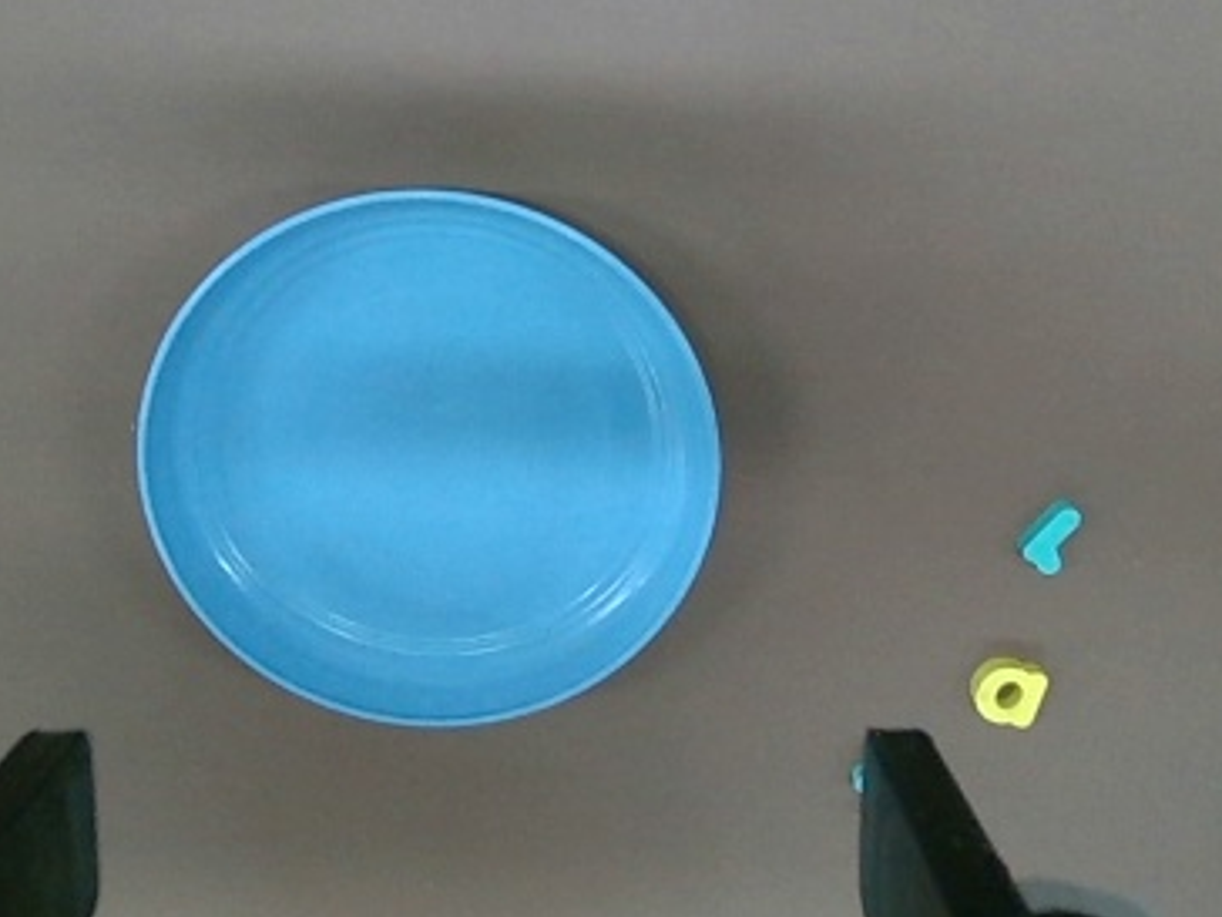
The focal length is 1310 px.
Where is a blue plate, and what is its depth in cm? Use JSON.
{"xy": [431, 428], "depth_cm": 46.2}
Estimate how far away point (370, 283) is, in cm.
44.7
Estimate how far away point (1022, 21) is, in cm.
42.7
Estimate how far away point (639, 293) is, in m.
0.425
